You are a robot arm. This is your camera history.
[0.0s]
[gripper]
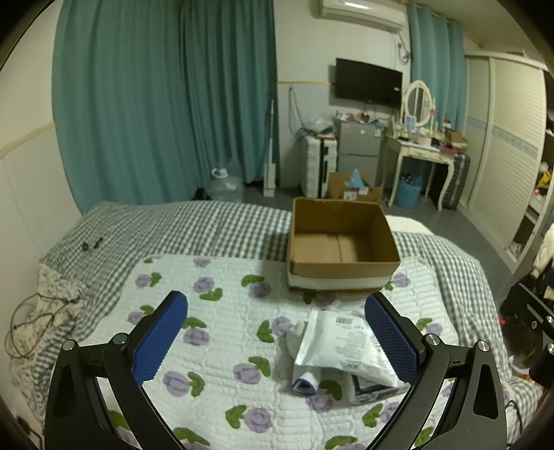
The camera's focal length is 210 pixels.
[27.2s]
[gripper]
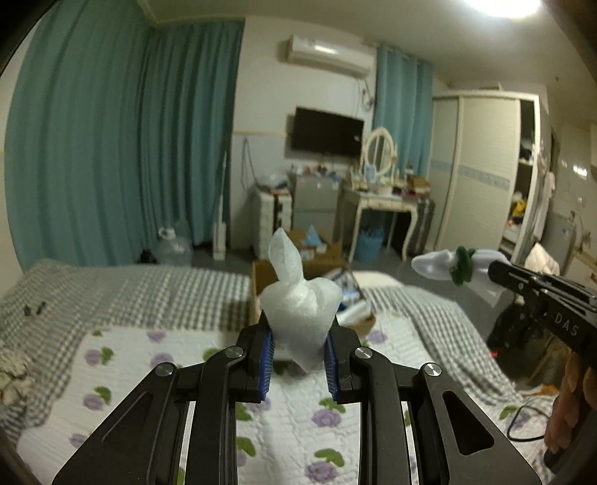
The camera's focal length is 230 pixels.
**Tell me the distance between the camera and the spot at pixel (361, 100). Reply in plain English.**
The spot at pixel (361, 100) has a depth from the camera of 195.0 centimetres.

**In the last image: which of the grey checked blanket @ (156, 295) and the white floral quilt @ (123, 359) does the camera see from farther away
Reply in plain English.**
Of the grey checked blanket @ (156, 295) and the white floral quilt @ (123, 359), the one sitting further away is the grey checked blanket.

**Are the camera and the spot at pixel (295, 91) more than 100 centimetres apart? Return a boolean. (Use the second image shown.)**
True

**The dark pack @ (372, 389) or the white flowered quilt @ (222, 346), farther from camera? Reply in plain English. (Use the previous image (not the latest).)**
Seen from the camera, of the dark pack @ (372, 389) and the white flowered quilt @ (222, 346) the further one is the white flowered quilt.

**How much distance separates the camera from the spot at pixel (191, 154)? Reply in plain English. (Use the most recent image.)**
From the lens, the spot at pixel (191, 154) is about 181.2 centimetres away.

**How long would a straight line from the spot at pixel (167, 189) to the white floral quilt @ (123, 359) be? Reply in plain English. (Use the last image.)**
Straight-line distance, the spot at pixel (167, 189) to the white floral quilt @ (123, 359): 198.3 centimetres.

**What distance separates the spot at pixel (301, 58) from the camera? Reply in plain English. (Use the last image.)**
Measured from the camera, the spot at pixel (301, 58) is 156.3 centimetres away.

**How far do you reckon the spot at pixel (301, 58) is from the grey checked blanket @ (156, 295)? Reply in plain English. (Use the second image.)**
distance from the spot at pixel (301, 58) to the grey checked blanket @ (156, 295) is roughly 219.6 centimetres

